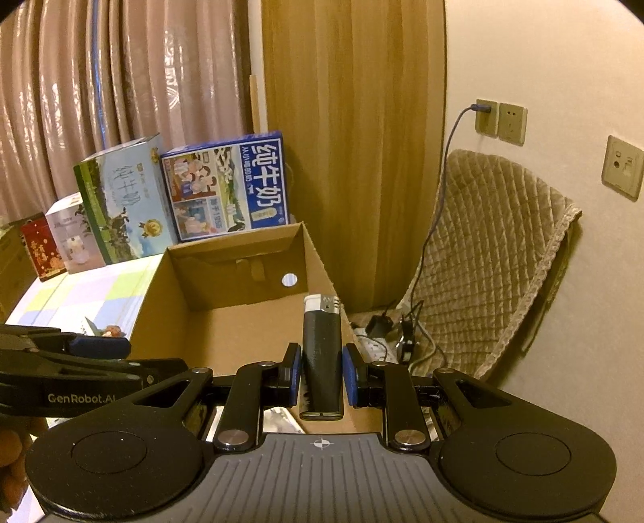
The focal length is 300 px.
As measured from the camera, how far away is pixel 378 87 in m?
0.646

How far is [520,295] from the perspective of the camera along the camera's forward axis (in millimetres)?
500

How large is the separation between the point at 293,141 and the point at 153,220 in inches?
15.03

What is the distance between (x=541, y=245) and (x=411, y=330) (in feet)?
1.307

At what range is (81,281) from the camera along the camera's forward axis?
0.560 metres

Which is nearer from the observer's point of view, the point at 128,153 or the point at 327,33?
the point at 128,153

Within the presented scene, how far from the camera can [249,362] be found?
387 mm

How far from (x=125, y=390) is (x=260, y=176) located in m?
0.574

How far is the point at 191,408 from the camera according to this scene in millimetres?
67

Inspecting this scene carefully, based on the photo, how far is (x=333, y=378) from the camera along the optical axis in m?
0.122

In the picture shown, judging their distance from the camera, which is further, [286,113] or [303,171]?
[303,171]

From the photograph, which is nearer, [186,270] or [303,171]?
[186,270]

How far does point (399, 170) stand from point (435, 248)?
241mm

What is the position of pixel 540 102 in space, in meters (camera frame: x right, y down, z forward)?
(0.437, -0.350, 0.403)

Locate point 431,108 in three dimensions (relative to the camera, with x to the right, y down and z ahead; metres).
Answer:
(0.307, -0.475, 0.703)

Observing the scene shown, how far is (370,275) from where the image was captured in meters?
0.974

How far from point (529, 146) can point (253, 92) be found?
880 millimetres

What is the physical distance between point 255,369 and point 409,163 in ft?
2.723

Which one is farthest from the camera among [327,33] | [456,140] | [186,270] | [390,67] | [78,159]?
[78,159]

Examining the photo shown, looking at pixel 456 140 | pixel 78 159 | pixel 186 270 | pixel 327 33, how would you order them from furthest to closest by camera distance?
pixel 78 159, pixel 456 140, pixel 327 33, pixel 186 270

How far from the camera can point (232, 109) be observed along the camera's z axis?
125.6 cm

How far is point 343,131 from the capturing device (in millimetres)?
695

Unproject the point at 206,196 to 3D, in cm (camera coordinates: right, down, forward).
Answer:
(-25.9, -18.3, 62.5)
